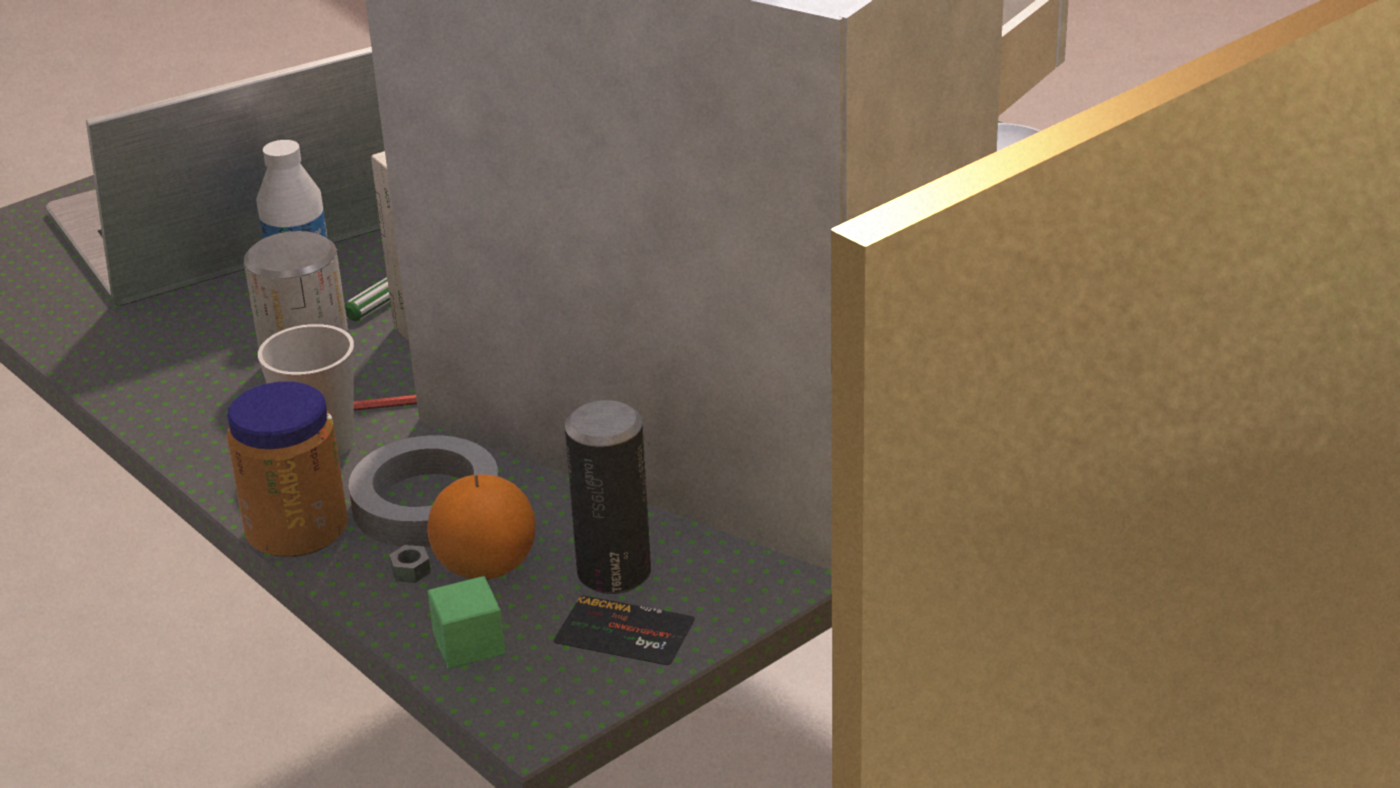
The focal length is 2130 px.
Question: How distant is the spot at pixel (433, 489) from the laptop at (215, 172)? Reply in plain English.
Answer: Estimated: 0.40 meters.

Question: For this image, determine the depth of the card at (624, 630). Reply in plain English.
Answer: Looks like 1.47 meters.

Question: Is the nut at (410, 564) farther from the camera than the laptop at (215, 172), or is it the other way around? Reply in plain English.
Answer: The laptop.

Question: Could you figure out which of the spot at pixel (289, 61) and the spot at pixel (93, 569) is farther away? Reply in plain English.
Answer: The spot at pixel (289, 61), I'd say.

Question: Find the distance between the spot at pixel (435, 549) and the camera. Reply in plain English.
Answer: I'd say 1.50 meters.

